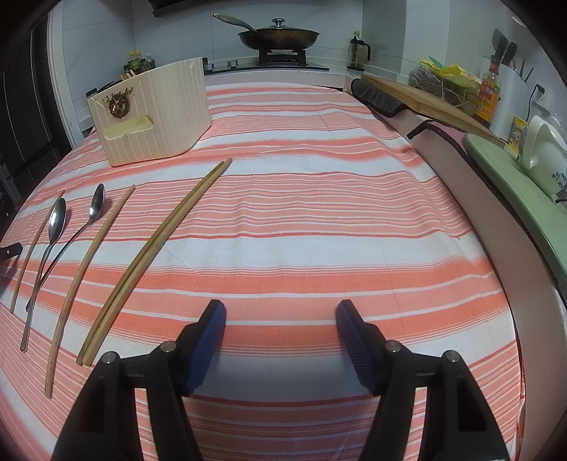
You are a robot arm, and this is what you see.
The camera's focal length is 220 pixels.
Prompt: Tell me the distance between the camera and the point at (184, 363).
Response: Approx. 6.8 centimetres

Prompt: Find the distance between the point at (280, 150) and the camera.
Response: Approx. 23.6 centimetres

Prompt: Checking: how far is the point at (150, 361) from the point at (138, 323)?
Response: Approx. 6.6 centimetres

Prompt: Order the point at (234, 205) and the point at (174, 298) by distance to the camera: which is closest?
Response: The point at (174, 298)

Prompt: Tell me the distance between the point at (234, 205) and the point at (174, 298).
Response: Approx. 9.1 centimetres

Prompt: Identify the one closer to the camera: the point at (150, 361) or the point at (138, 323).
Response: The point at (150, 361)

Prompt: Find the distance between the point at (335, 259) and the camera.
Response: Approx. 14.3 centimetres

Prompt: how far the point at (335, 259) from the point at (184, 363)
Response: Approx. 11.1 centimetres

